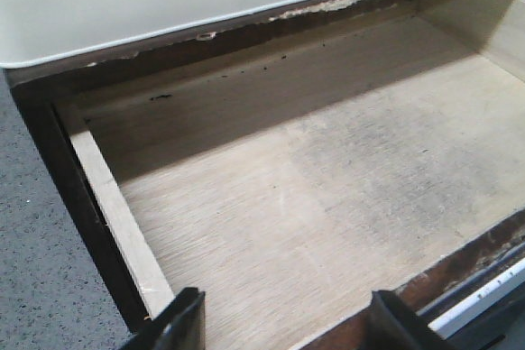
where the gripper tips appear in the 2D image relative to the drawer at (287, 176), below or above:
below
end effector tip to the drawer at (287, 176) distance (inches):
6.3
